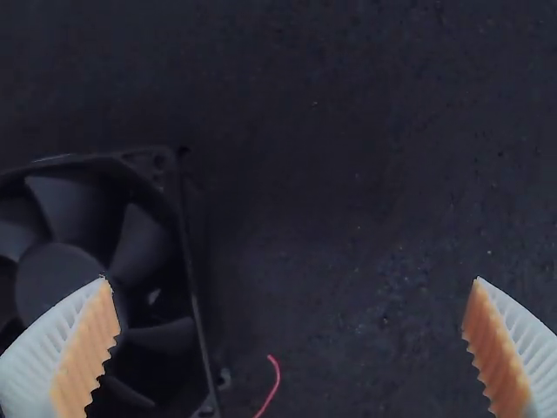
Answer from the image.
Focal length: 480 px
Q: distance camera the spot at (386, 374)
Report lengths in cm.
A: The spot at (386, 374) sits about 16.7 cm away.
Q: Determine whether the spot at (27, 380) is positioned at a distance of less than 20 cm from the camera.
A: yes
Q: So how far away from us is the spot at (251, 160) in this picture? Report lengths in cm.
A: It's 15.2 cm away.
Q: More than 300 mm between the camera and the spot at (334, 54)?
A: no
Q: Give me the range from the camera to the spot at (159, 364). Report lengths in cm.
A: 14.5 cm or so.
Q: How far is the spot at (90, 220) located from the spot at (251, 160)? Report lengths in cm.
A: About 5.5 cm apart.
